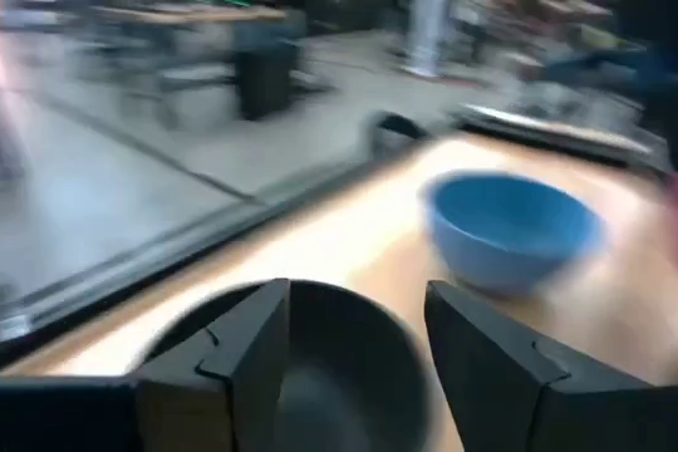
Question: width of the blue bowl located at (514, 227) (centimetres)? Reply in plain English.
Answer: It's about 11.5cm across.

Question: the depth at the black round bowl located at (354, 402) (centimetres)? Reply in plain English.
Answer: The camera is 25.7cm from the black round bowl located at (354, 402).

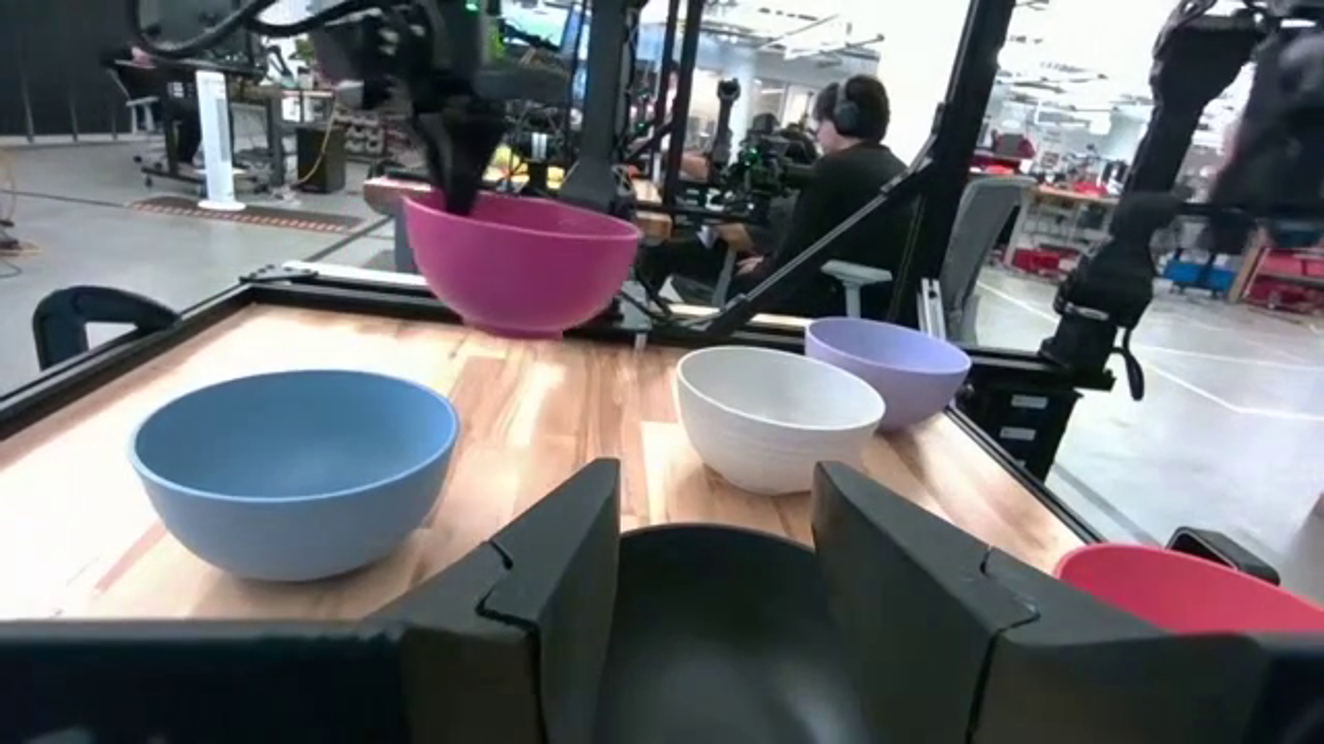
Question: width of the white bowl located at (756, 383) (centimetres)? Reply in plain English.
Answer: It's about 12.9cm across.

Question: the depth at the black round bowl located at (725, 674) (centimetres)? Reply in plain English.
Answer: The camera is 29.7cm from the black round bowl located at (725, 674).

